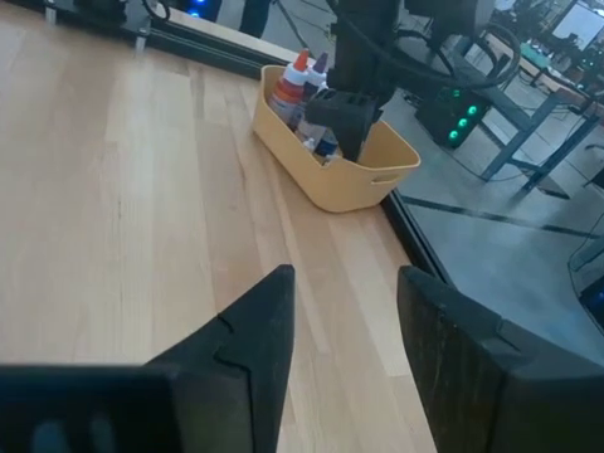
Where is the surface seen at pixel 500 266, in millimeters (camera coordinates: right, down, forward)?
(1170, 233, 2383)

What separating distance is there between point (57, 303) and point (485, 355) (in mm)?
281

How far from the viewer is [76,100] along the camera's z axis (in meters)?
0.430

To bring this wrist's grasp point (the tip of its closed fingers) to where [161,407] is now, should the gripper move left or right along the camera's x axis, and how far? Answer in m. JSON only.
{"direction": "left", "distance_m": 0.024}

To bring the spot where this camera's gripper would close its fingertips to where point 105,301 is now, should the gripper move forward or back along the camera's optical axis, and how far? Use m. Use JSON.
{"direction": "forward", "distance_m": 0.174}

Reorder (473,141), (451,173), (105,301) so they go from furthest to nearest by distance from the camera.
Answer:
1. (473,141)
2. (451,173)
3. (105,301)

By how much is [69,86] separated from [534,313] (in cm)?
236.5

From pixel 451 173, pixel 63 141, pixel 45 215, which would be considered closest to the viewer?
pixel 45 215

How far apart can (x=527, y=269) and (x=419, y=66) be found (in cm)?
250.9

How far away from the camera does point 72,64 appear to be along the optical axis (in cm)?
47.4

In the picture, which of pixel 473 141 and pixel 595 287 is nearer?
pixel 595 287

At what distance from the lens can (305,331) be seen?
1.119 feet

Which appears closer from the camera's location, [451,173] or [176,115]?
[176,115]

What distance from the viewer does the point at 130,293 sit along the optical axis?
0.974ft

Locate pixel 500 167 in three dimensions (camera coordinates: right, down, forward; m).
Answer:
(1.582, -0.468, 3.216)

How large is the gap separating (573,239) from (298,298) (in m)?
3.573

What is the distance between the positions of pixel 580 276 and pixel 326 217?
2.903 metres

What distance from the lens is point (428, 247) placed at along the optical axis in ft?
1.585

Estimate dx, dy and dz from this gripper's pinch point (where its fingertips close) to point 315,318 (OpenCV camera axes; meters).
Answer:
(0.000, 0.063, 0.247)

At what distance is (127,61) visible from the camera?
53.4 centimetres

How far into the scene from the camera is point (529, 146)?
3.540 meters

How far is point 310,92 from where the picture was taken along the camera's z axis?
1.645 feet

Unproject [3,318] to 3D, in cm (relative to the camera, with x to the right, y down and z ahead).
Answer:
(-18.1, 5.6, 24.8)

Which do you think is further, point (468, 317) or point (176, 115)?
point (176, 115)

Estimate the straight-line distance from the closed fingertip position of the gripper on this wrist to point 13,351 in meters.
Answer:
0.228

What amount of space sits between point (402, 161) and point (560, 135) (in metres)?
3.685

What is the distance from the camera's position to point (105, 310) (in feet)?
0.916
